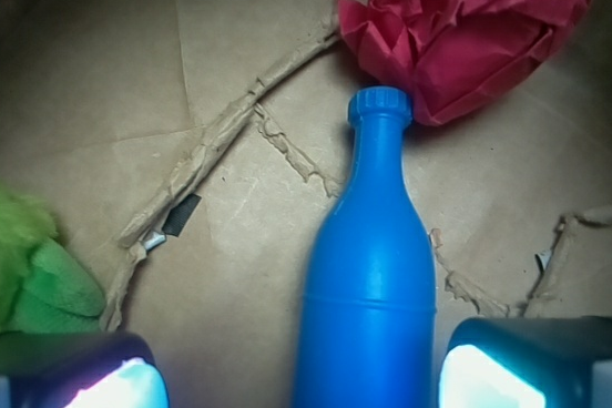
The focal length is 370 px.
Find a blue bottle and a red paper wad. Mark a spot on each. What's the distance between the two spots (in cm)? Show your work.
Blue bottle: pixel (375, 323), depth ≈ 7.9 cm
Red paper wad: pixel (465, 23), depth ≈ 7.4 cm
Difference across the image ≈ 6.7 cm
Depth difference = 7.9 − 7.4 = 0.5 cm
Straight-line distance = √(difference across the image² + depth difference²) = √(6.7² + 0.5²) = 6.7 cm
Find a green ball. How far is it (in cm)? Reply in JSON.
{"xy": [2, 255], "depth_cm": 7.8}
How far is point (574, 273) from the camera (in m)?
0.104
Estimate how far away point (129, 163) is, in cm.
10.9
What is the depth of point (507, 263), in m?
0.106
